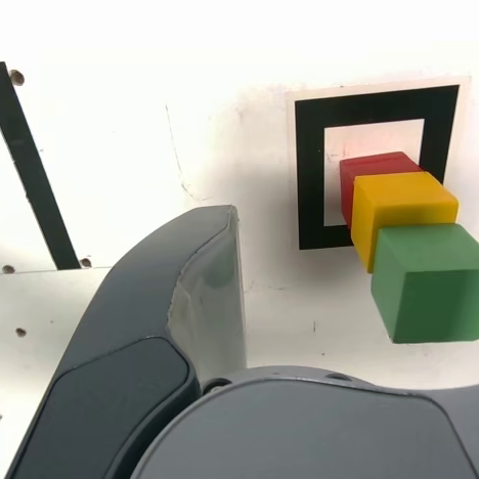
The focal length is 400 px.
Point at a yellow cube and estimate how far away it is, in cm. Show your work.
Pixel: (409, 199)
Edges: (351, 232), (436, 181)
Apparent span = √((436 − 351)² + (232 − 181)²) = 99 px
Physical span ≈ 5.1 cm
Depth = focal length × physical span / apparent span = 400 × 5.1 / 99 = 20.6 cm
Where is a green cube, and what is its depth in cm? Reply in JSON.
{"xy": [436, 280], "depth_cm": 16.2}
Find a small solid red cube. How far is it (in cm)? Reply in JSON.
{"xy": [395, 163], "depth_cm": 24.2}
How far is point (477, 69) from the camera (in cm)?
23.1
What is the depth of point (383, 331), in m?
0.333
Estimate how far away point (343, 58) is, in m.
0.230
